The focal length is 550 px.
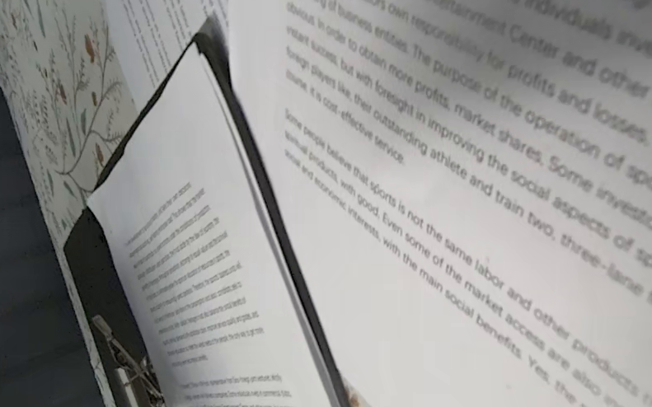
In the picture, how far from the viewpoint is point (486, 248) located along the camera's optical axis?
11.8 cm

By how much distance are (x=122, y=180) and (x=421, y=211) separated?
249mm

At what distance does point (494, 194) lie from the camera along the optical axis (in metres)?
0.112

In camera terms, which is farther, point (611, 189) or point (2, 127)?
point (2, 127)

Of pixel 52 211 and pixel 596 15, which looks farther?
pixel 52 211

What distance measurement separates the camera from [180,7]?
229mm

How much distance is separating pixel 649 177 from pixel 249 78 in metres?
0.141

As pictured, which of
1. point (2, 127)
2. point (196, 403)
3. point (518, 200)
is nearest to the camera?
point (518, 200)

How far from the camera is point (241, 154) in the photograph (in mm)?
209

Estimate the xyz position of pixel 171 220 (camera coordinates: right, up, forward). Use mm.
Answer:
(-70, -6, 295)

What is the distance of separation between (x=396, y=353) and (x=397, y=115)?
0.067 metres

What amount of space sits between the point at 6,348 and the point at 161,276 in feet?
1.525

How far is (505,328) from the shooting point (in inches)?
4.71

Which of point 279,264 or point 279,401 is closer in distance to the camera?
point 279,264

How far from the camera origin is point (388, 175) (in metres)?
0.142

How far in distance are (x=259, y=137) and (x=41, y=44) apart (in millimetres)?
336

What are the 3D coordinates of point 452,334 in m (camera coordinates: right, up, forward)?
(0.032, -0.030, 0.137)

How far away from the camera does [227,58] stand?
204mm

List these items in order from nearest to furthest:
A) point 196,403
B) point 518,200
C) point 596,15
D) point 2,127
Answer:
point 596,15
point 518,200
point 196,403
point 2,127

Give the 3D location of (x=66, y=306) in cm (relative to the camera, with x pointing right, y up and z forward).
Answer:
(-28.8, -10.9, 74.3)

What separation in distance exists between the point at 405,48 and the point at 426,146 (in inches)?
0.84

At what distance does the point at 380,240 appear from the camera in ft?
0.503

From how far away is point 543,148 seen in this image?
98 millimetres
